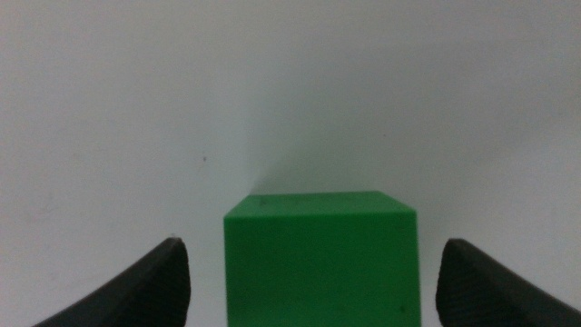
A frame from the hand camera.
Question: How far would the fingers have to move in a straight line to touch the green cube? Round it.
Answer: About 2 cm

